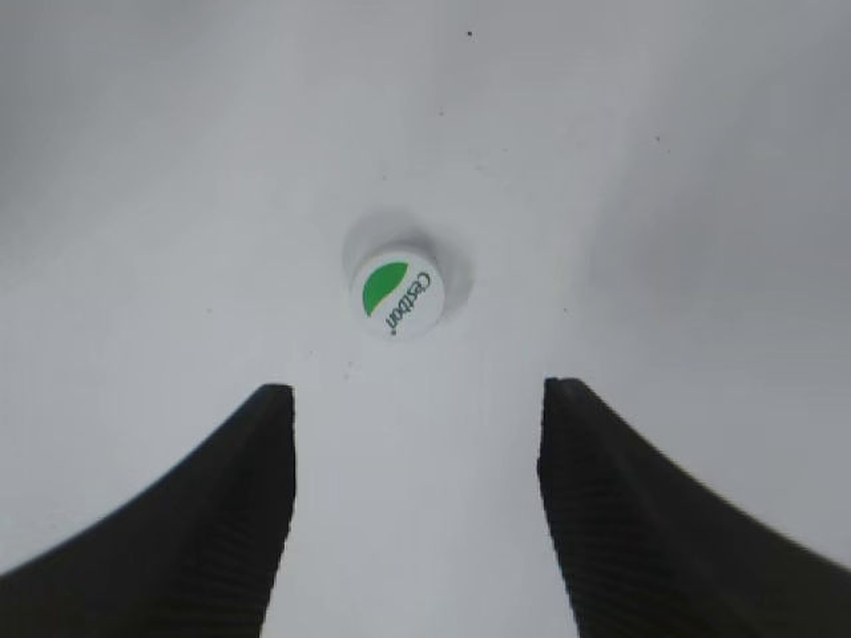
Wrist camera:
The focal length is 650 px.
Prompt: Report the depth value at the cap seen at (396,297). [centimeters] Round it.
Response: 20 centimeters

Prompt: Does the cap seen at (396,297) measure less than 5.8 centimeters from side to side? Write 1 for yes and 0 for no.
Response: 1

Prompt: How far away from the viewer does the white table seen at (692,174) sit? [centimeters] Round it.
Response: 20 centimeters

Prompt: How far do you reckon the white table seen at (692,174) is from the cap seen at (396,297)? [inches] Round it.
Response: 4 inches

